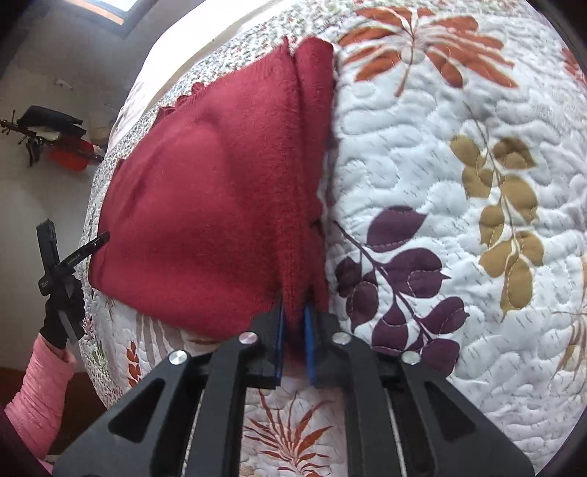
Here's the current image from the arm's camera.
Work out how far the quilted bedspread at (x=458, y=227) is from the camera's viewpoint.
The quilted bedspread at (x=458, y=227) sits about 8.6 cm away.
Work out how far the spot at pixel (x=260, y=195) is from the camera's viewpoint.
That's 12.6 cm.
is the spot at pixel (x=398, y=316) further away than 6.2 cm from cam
yep
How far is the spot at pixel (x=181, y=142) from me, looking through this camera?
It's about 20.0 cm away.
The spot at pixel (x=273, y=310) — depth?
9.8 cm, roughly.
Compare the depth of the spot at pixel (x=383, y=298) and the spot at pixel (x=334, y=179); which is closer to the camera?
The spot at pixel (x=383, y=298) is closest.
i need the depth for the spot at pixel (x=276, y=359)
The depth is 7.2 cm.
